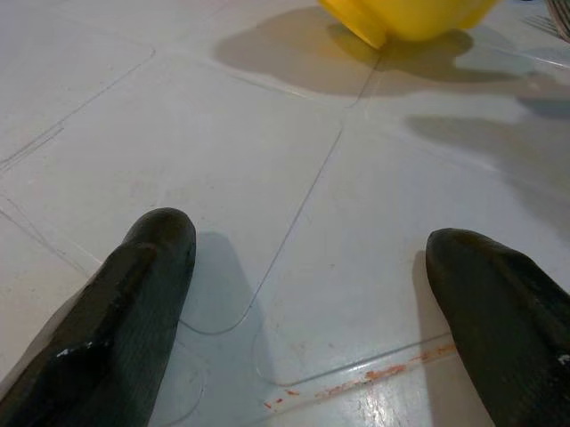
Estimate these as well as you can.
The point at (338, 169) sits 13 cm from the camera.
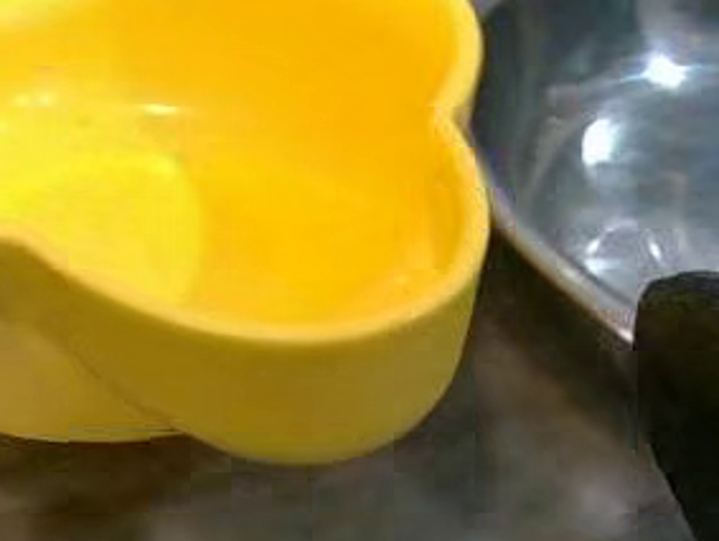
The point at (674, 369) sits 10 cm from the camera.
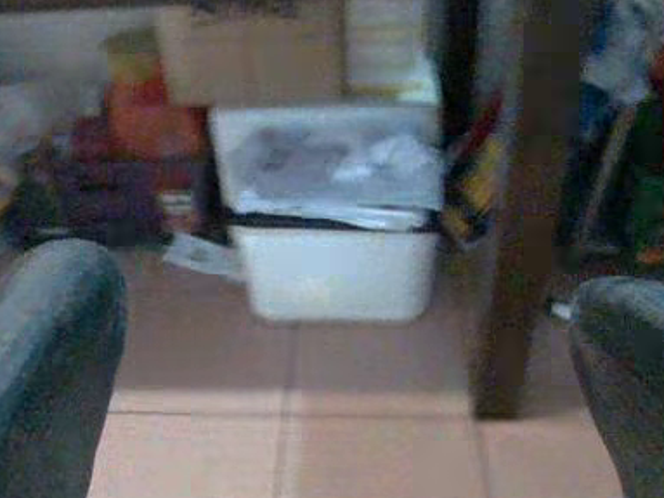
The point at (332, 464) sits 97 cm from the camera.
